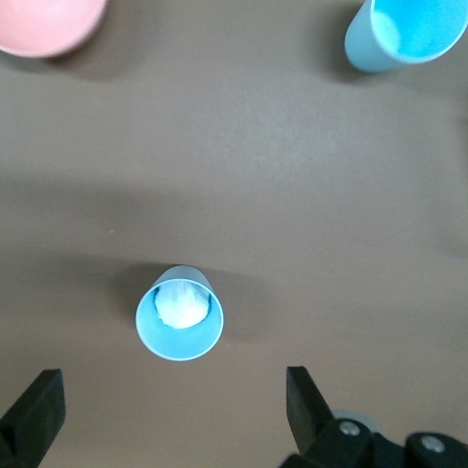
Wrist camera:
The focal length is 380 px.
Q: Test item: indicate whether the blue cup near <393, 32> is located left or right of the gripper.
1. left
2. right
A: 2. right
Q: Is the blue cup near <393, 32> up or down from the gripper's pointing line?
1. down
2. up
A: 2. up
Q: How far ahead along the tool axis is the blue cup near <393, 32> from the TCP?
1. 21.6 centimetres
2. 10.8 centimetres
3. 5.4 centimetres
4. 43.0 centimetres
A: 1. 21.6 centimetres
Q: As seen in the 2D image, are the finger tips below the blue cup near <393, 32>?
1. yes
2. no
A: 1. yes
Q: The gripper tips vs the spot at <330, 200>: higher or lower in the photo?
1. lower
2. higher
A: 1. lower
